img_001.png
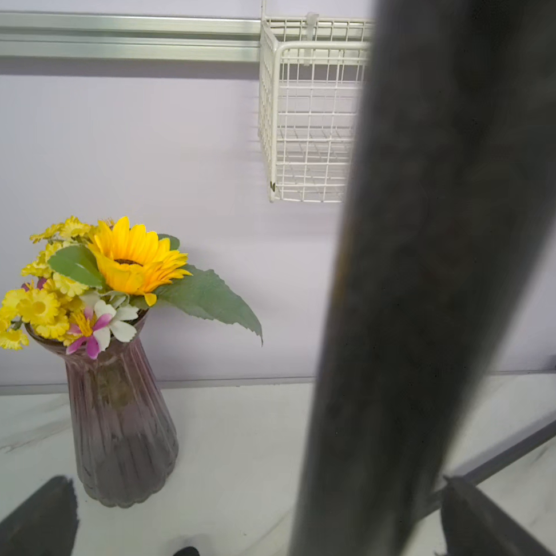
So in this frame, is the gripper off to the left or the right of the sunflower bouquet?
Right
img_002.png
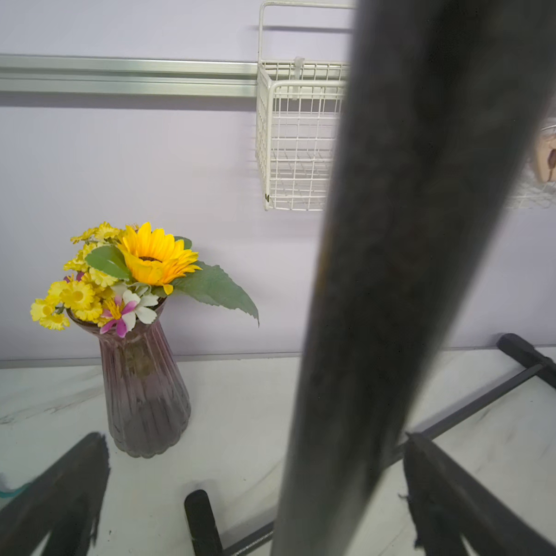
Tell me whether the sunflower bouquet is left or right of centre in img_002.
Left
